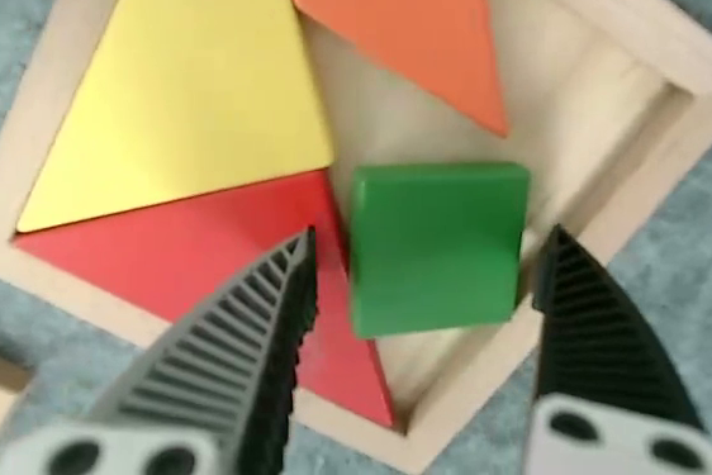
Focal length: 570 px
Please estimate how far the green square seen at (437, 245) lies from the red triangle seen at (198, 261). Give it in m. Approximately 0.051 m.
Camera distance of the square wooden tray (m)? Somewhere near 0.108 m.
How wide is the green square where the fingers would close on it (m)? I'd say 0.036 m.
